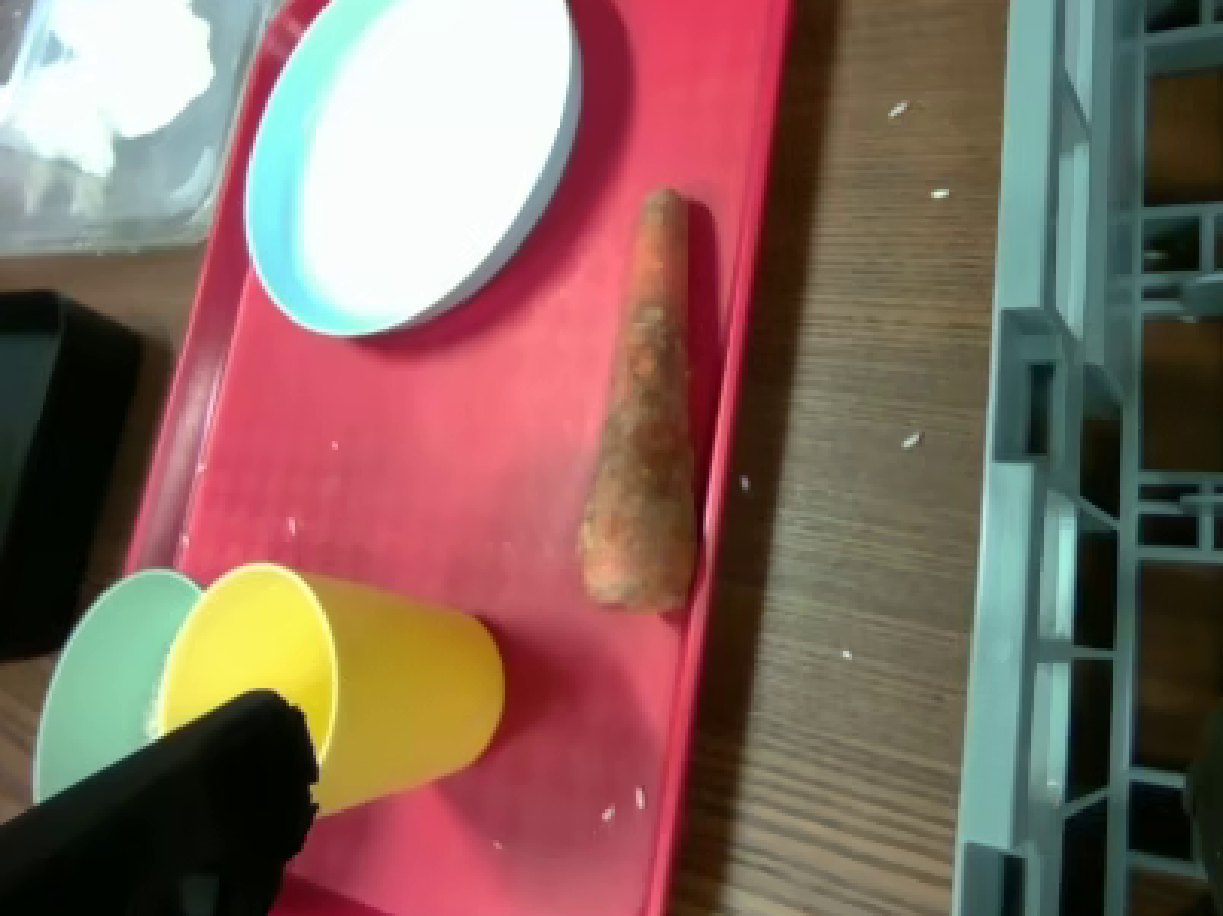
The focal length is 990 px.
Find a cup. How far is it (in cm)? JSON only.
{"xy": [384, 661], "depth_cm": 28.5}
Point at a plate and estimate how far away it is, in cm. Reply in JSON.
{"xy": [421, 120], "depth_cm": 43.3}
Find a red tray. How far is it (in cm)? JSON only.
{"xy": [372, 461], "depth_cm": 39.8}
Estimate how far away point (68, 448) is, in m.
0.466
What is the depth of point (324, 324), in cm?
40.7
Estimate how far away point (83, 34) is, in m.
0.439
